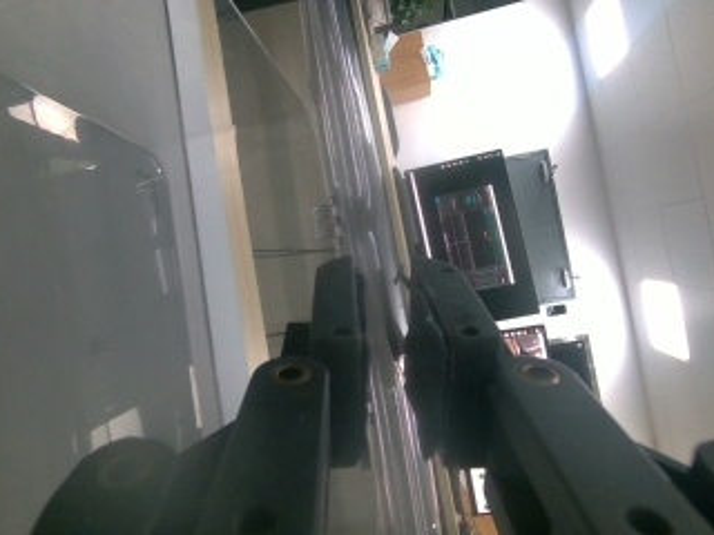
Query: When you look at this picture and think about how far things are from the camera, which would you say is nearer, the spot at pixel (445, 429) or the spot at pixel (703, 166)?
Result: the spot at pixel (445, 429)
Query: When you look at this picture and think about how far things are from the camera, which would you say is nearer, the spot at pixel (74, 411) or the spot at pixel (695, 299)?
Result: the spot at pixel (74, 411)
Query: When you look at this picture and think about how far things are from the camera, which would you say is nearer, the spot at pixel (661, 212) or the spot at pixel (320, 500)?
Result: the spot at pixel (320, 500)
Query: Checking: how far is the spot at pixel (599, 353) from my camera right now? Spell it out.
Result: three hundred eighty-three centimetres
